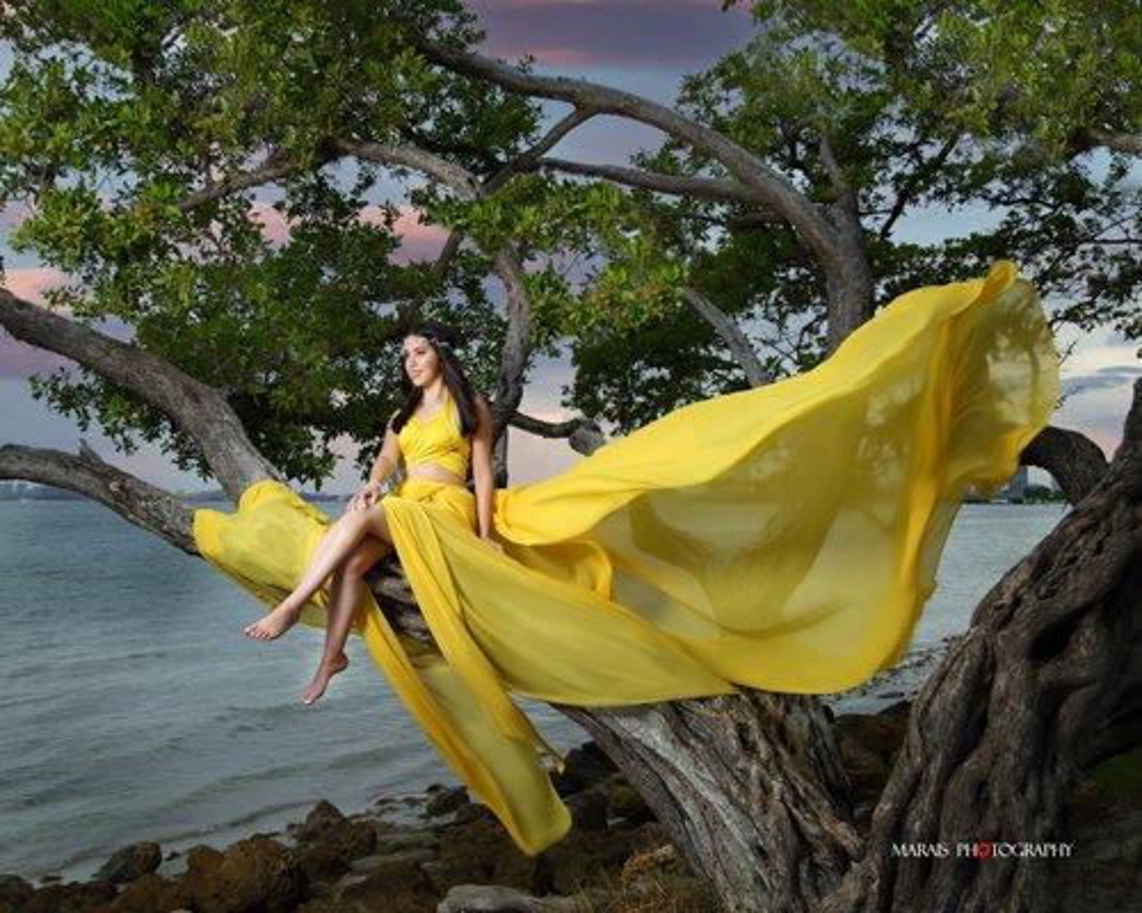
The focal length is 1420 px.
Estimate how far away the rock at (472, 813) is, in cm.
1043.8
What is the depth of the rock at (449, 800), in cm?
1150.0
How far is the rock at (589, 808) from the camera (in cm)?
905.5
